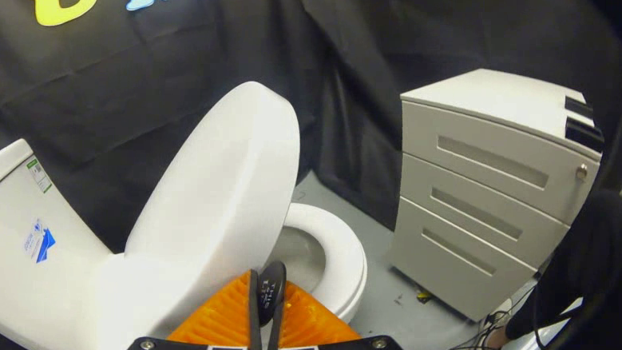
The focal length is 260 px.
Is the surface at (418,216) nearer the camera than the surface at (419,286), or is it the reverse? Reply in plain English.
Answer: The surface at (418,216) is closest.
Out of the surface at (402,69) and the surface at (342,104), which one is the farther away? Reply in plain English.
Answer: That would be the surface at (342,104).
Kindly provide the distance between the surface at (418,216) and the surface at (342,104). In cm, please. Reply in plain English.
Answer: roughly 73.5 centimetres
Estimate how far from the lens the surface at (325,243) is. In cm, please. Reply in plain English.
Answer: Its depth is about 37.3 centimetres.
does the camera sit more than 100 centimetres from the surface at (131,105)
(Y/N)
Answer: N
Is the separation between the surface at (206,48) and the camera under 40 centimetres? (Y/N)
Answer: N
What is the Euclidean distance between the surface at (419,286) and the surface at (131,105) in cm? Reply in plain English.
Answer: It's about 111.5 centimetres.
